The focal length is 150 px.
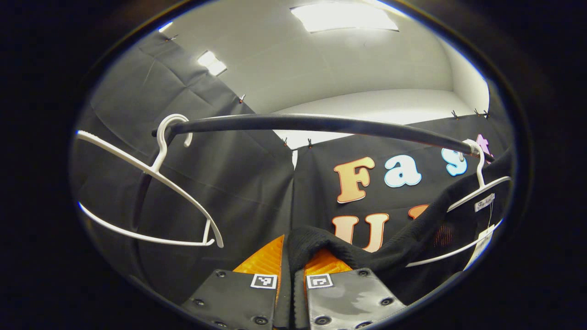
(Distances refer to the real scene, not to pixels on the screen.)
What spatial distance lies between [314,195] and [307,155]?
39.6 cm

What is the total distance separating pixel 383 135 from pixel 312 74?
1951 millimetres

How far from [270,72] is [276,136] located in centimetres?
119.8

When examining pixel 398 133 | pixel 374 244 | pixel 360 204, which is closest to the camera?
pixel 398 133

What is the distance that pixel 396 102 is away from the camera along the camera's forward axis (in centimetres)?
125.9

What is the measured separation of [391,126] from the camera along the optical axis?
4.74 inches

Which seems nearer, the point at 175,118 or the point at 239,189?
the point at 175,118

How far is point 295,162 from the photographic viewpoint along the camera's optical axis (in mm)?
1215

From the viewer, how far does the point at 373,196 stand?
684mm

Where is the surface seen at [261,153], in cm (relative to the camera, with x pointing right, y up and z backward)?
(-19.4, 9.7, -89.2)

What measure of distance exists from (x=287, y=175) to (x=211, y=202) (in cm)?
62.6

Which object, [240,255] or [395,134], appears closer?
[395,134]

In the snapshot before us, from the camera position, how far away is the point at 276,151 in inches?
41.08

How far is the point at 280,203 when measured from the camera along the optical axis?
0.916m

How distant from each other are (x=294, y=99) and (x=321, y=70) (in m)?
0.677

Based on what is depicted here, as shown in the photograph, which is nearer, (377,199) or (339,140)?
(377,199)

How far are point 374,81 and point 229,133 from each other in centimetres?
206.7

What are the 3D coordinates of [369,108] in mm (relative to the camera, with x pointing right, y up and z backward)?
(892, 771, -1419)

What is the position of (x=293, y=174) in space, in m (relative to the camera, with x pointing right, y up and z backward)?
(0.003, -0.070, -1.151)

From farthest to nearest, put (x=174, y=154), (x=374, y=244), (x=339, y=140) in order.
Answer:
(x=339, y=140) → (x=374, y=244) → (x=174, y=154)

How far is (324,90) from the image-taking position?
179.4 cm

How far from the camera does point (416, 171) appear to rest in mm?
586

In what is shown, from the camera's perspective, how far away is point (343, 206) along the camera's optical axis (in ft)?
2.506
